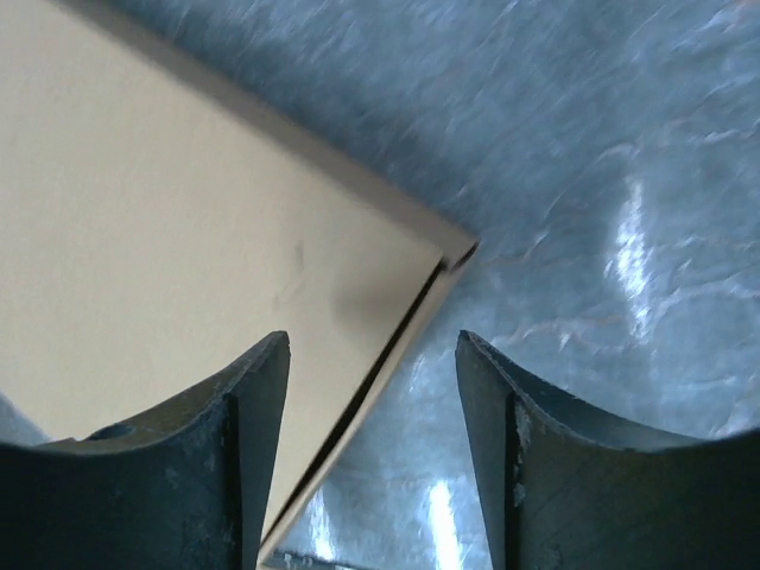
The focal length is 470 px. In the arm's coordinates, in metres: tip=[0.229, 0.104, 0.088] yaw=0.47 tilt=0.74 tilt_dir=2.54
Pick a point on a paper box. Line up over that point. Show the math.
Paper box: pixel (178, 225)
Going straight down, the gripper lands at: (390, 326)
Gap right in the picture: about -0.090 m
Gap up in the picture: about 0.032 m
Picture right, in the arm's axes = (cos(yaw), sin(yaw)) = (cos(0.47), sin(0.47)) = (0.892, 0.453)
Picture up, in the arm's axes = (-sin(yaw), cos(yaw)) = (-0.453, 0.892)
Move = gap right * picture right + gap up * picture up = -0.090 * (0.892, 0.453) + 0.032 * (-0.453, 0.892) = (-0.095, -0.012) m
New position = tip + move = (0.229, 0.104) + (-0.095, -0.012) = (0.134, 0.092) m
Length of the move = sqrt((-0.095)^2 + (-0.012)^2) = 0.096 m
Already lined up (within 0.02 m)? 0.096 >= 0.02, so no
